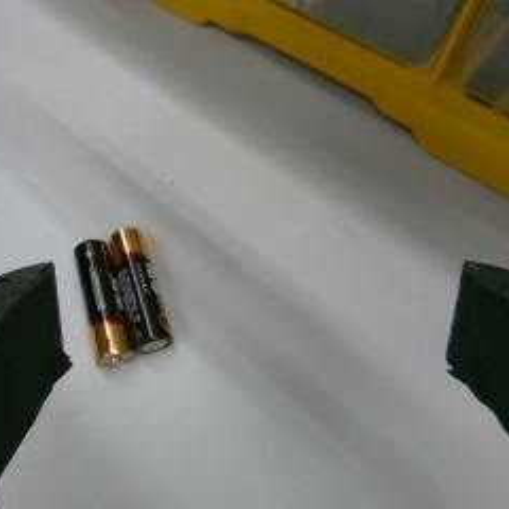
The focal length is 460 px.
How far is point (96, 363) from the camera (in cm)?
17.0
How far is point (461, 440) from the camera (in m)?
0.151
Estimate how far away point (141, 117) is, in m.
0.230
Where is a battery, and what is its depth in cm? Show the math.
Position in the image: (145, 312)
Edge pixels: (121, 229), (156, 351)
Size in pixels = √((156 − 121)² + (351 − 229)²) = 127 px
Physical size ≈ 5.0 cm
Distance = focal length × physical size / size in pixels = 460 × 5.0 / 127 = 18.1 cm
